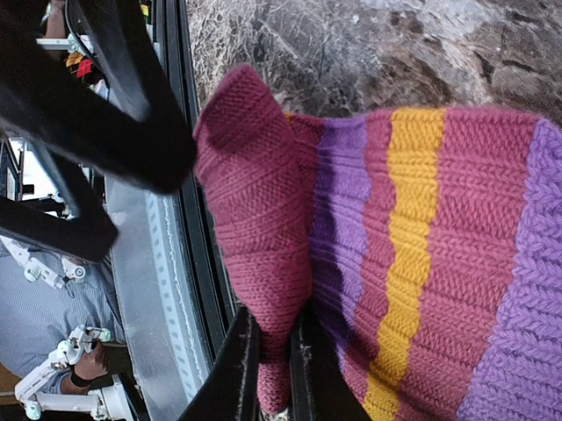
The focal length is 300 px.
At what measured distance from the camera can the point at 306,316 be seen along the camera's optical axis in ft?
0.226

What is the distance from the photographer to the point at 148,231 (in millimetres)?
255

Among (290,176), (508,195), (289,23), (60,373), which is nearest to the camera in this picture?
(508,195)

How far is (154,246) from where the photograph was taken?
239 millimetres

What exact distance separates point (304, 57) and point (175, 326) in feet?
0.682

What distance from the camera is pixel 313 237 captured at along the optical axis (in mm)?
80

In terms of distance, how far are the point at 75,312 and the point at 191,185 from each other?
0.891 meters

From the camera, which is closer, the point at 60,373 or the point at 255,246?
the point at 255,246

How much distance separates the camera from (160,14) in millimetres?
237

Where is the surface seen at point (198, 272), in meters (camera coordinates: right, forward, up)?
(-0.044, 0.173, -0.036)

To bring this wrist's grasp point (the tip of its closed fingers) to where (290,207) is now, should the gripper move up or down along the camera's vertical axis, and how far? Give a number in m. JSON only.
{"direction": "up", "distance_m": 0.031}

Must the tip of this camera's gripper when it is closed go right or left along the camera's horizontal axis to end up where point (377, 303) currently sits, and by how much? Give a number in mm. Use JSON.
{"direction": "right", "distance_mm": 22}

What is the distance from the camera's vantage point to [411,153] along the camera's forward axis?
4.9 cm

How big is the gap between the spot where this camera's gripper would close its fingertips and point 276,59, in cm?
9.0

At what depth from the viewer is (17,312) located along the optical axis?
0.668 metres

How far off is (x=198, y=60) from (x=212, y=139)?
11.6 centimetres

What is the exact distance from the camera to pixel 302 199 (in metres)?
0.073

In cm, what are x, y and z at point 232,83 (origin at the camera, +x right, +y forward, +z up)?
(-1.0, 6.8, 3.1)

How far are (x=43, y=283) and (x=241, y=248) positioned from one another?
3.251 ft

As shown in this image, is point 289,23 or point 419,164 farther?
point 289,23

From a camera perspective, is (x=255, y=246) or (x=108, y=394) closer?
(x=255, y=246)

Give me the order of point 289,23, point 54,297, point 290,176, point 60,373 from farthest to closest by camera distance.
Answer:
point 54,297, point 60,373, point 289,23, point 290,176

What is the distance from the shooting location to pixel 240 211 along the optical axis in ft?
0.242

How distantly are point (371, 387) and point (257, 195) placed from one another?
2.15 inches

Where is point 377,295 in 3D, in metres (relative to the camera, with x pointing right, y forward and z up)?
(0.023, 0.061, -0.018)

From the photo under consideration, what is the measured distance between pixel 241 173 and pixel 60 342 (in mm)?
982

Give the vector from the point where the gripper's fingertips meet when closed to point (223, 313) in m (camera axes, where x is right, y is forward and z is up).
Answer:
(-0.027, 0.073, -0.025)
